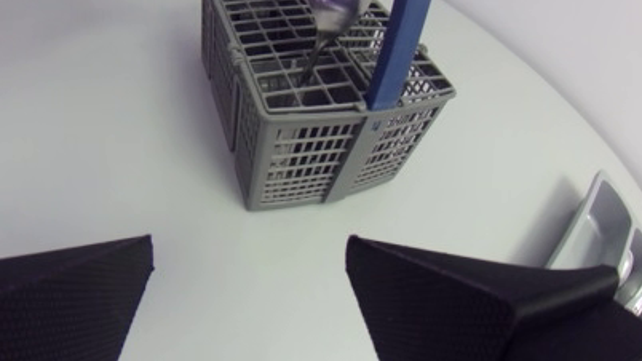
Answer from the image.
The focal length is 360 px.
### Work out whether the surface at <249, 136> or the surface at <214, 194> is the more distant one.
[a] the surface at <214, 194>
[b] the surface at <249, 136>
a

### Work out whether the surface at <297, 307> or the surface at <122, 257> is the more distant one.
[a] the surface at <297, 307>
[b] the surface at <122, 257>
a

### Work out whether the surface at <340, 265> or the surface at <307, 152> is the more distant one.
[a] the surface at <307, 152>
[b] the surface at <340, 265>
b

